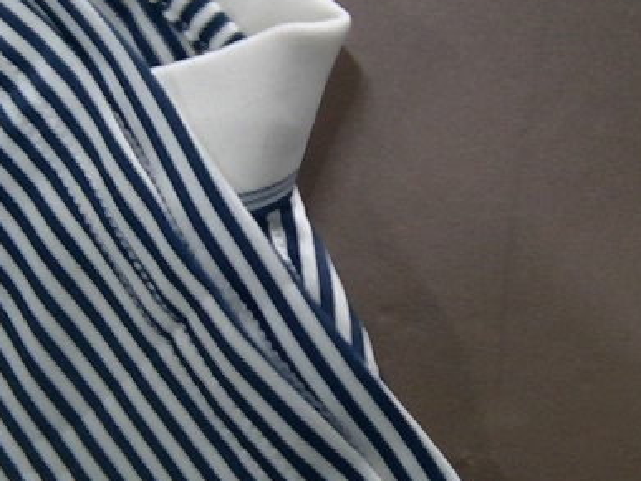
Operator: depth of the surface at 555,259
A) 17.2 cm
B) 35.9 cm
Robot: A
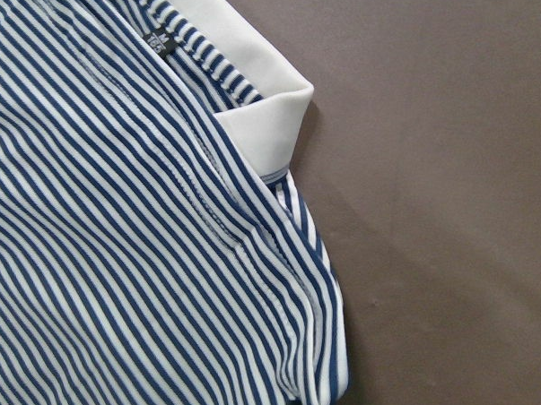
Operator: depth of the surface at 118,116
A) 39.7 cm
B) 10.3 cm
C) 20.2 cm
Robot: C
